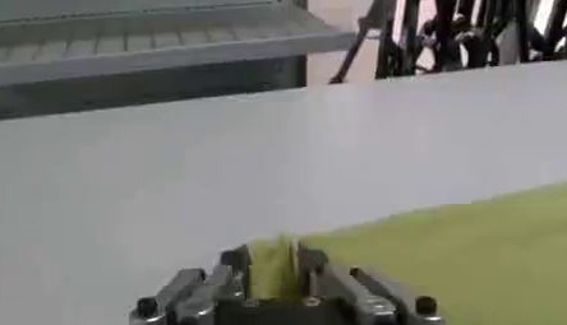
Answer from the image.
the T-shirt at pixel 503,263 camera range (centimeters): 23.2
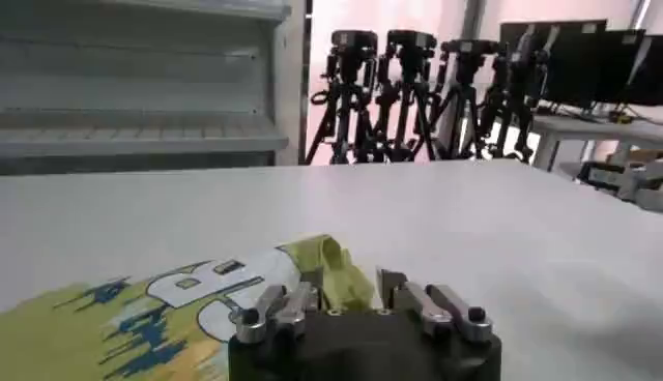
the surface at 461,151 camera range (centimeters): 148.4
